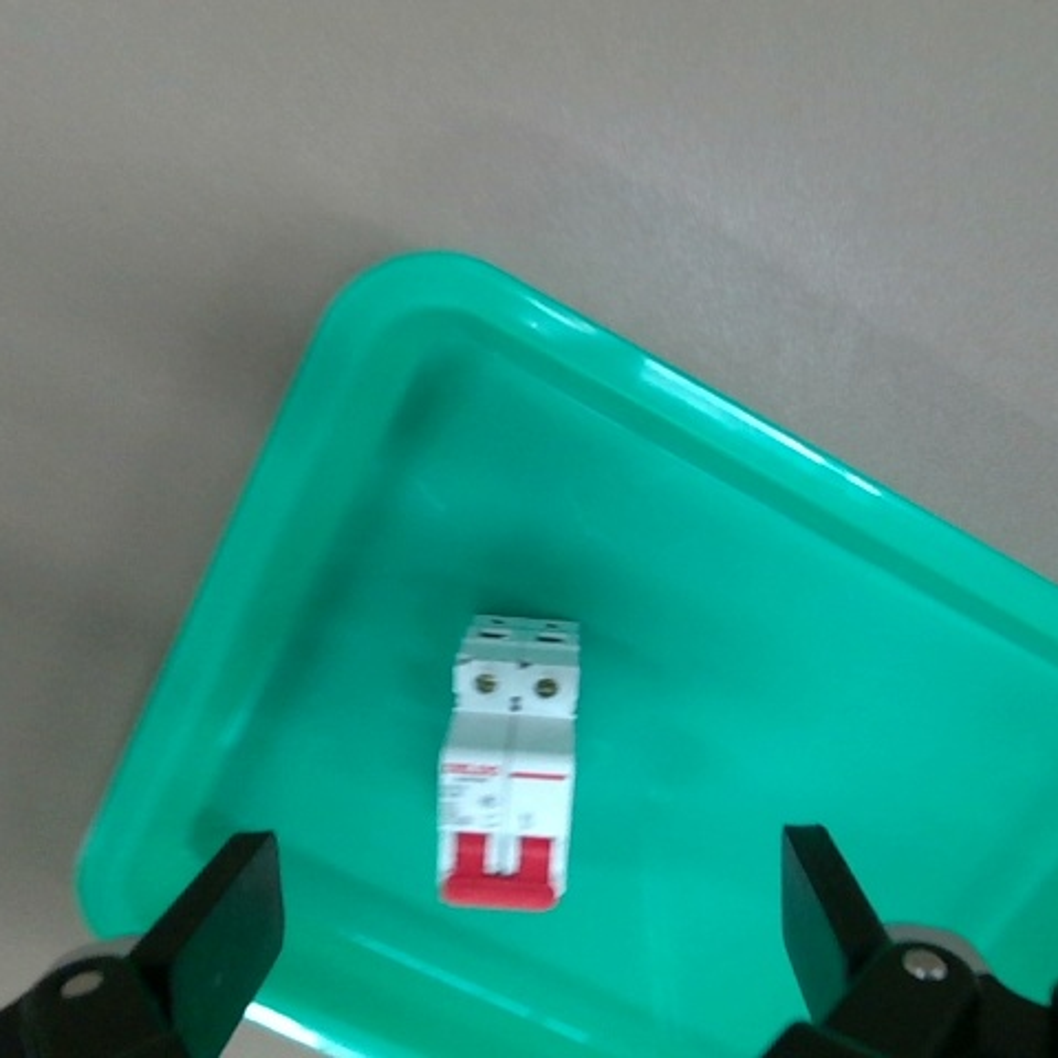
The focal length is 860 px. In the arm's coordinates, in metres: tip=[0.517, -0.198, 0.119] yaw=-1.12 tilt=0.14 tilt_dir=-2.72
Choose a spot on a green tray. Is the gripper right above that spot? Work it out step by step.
Green tray: pixel (869, 664)
Going straight down, the gripper lands at: (548, 656)
Gap right in the image ≈ 0.108 m
Gap up in the image ≈ -0.018 m
Image right, in the arm's axes = (cos(yaw), sin(yaw)) = (cos(-1.12), sin(-1.12)) = (0.436, -0.900)
Image up, in the arm's axes = (-sin(yaw), cos(yaw)) = (0.900, 0.436)
Move = gap right × image right + gap up × image up = 0.108 × (0.436, -0.900) + (-0.018) × (0.900, 0.436) = (0.031, -0.105) m
New position = tip + move = (0.517, -0.198) + (0.031, -0.105) = (0.548, -0.303) m
Distance to move = √(0.031² + (-0.105)²) = 0.109 m
Lined up (within 0.02 m)? 0.109 ≥ 0.02, so no
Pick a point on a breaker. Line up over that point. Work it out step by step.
Breaker: pixel (510, 761)
Going straight down, the gripper lands at: (548, 656)
Gap right in the image ≈ -0.010 m
Gap up in the image ≈ -0.020 m
Image right, in the arm's axes = (cos(yaw), sin(yaw)) = (cos(-1.12), sin(-1.12)) = (0.436, -0.900)
Image up, in the arm's axes = (-sin(yaw), cos(yaw)) = (0.900, 0.436)
Move = gap right × image right + gap up × image up = -0.010 × (0.436, -0.900) + (-0.020) × (0.900, 0.436) = (-0.022, 0.000) m
New position = tip + move = (0.517, -0.198) + (-0.022, 0.000) = (0.495, -0.198) m
Distance to move = √((-0.022)² + 0.000²) = 0.022 m
Lined up already (within 0.02 m)? 0.022 ≥ 0.02, so no
